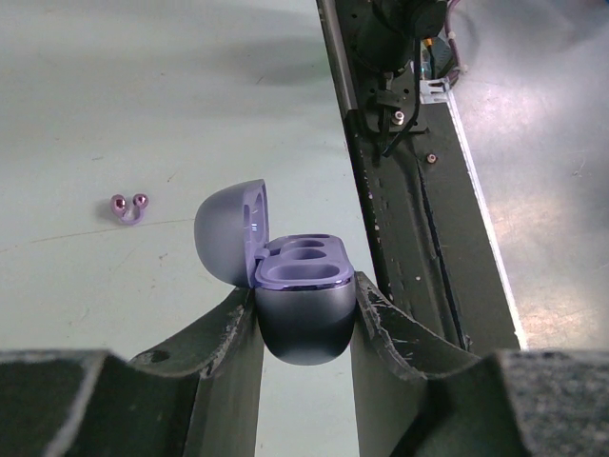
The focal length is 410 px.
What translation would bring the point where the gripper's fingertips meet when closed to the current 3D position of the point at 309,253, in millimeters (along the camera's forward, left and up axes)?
(-24, 1, 12)

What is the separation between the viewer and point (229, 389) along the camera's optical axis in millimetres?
83

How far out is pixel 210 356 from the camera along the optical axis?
0.08 metres

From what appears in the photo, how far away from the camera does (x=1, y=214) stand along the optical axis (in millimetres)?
330

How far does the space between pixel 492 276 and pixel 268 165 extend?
24.3 centimetres

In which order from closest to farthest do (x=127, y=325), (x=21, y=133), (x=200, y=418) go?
(x=200, y=418) < (x=127, y=325) < (x=21, y=133)

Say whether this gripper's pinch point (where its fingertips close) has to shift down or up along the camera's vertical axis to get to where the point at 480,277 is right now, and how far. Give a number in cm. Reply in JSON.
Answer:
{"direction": "down", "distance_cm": 2.8}

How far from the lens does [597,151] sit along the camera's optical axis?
0.48m

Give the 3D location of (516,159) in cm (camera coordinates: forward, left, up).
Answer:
(45.1, -23.8, 7.7)

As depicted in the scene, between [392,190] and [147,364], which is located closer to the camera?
[147,364]

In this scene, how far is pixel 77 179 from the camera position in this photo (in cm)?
35.1

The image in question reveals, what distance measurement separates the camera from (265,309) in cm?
10.5

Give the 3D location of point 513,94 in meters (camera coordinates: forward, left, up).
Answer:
(0.483, -0.251, 0.160)

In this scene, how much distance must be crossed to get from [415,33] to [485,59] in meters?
0.18

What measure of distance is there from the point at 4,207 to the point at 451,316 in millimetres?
393

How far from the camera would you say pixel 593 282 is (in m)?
0.42

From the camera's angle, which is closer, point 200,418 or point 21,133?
point 200,418

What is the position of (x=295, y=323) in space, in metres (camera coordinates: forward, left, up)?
(0.103, 0.002, -0.024)

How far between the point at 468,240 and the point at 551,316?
0.366 ft

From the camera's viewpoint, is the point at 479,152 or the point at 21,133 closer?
the point at 21,133

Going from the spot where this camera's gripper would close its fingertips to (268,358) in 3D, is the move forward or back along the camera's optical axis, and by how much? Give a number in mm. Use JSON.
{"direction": "forward", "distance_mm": 187}

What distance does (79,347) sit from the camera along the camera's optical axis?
0.31m

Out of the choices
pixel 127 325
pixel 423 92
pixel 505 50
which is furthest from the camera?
pixel 505 50

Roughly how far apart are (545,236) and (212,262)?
1.394 ft

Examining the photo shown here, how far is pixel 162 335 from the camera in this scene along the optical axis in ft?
1.07

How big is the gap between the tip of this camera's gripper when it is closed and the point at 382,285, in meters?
0.24

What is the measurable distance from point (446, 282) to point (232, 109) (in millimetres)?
266
